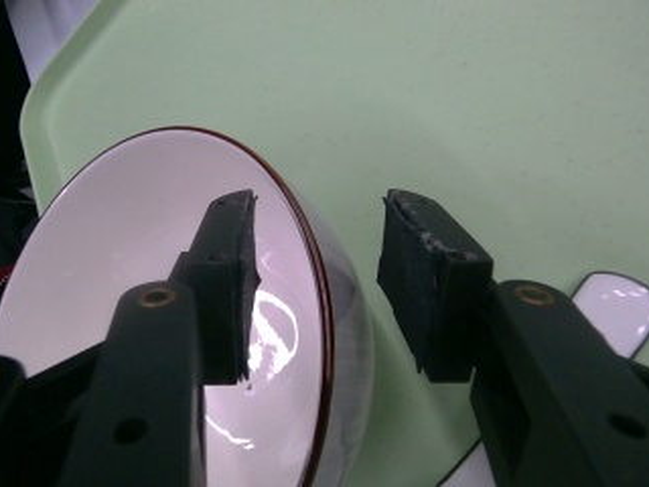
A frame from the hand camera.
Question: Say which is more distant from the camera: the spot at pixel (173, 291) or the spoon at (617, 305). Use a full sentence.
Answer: Comparing the spoon at (617, 305) and the spot at pixel (173, 291), the more distant object is the spoon at (617, 305).

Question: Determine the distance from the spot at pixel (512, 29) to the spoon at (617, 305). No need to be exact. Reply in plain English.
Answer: Straight-line distance, the spot at pixel (512, 29) to the spoon at (617, 305): 9 cm.

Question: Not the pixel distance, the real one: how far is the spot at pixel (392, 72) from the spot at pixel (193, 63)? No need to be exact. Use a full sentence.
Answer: A straight line from the spot at pixel (392, 72) to the spot at pixel (193, 63) would be 11 cm long.

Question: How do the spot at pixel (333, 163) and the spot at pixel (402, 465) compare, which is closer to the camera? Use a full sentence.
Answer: Of the spot at pixel (333, 163) and the spot at pixel (402, 465), the shallower in depth is the spot at pixel (402, 465).

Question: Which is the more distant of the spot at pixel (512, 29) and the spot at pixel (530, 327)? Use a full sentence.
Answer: Between the spot at pixel (512, 29) and the spot at pixel (530, 327), the one lying at greater depth is the spot at pixel (512, 29).

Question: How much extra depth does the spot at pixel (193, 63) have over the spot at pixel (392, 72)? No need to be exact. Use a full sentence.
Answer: In this image, the spot at pixel (193, 63) is behind the spot at pixel (392, 72) by roughly 5 cm.

